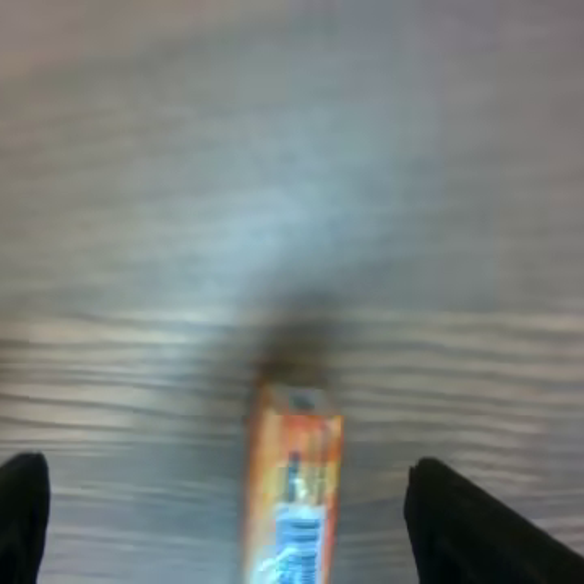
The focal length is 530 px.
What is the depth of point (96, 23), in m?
0.211
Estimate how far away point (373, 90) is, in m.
0.202
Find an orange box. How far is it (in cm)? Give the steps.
Location: (296, 420)
Opposite edges: (248, 482), (336, 487)
Span in pixels = √((336 − 248)² + (487 − 482)²) = 88 px
Real span ≈ 2.6 cm
Depth = focal length × real span / span in pixels = 530 × 2.6 / 88 = 15.7 cm
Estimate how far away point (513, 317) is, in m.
0.197
